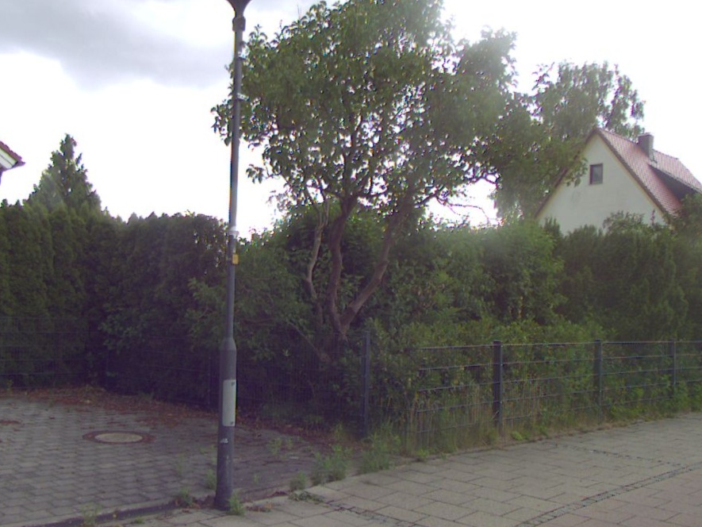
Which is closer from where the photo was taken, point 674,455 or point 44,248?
point 674,455

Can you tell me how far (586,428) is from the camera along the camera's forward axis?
10271mm

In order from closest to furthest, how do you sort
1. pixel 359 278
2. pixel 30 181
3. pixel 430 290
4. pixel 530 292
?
1. pixel 359 278
2. pixel 430 290
3. pixel 530 292
4. pixel 30 181

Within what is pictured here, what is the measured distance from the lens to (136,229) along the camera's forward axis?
39.1 ft

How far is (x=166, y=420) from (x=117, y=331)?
300 cm

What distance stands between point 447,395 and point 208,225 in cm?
422

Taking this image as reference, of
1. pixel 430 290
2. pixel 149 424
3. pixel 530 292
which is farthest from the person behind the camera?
pixel 530 292

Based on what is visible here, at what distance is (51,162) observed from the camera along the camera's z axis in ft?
114

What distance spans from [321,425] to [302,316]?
1.22 m

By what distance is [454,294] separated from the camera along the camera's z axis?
11087mm

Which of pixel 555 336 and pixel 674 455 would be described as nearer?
pixel 674 455

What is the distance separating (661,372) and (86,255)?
8.93 m

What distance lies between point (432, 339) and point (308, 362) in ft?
5.87

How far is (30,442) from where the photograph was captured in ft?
23.3

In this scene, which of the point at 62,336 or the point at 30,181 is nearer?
the point at 62,336

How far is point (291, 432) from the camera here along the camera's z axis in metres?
8.46

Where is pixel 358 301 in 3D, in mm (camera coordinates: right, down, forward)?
(61, 432, 9235)

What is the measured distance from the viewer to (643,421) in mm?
11150

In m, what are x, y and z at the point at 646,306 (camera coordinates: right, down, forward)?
(4.53, 0.69, 13.41)

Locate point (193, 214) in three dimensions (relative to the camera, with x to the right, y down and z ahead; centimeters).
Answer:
(-221, -66, 1091)

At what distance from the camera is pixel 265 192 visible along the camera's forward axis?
7.73 meters

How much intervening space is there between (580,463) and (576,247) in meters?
6.92

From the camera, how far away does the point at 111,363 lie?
456 inches
